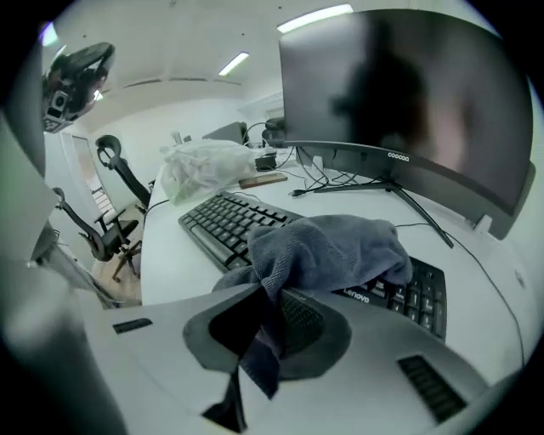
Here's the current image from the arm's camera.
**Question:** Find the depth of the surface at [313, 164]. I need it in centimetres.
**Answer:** 45 cm

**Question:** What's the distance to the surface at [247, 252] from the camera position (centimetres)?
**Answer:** 15 cm

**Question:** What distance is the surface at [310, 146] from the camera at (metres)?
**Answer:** 0.31 m

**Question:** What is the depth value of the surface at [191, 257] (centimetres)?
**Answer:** 17 cm

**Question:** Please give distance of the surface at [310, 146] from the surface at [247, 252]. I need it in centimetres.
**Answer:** 32 cm

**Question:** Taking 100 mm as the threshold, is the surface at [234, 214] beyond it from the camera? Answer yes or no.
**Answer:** yes

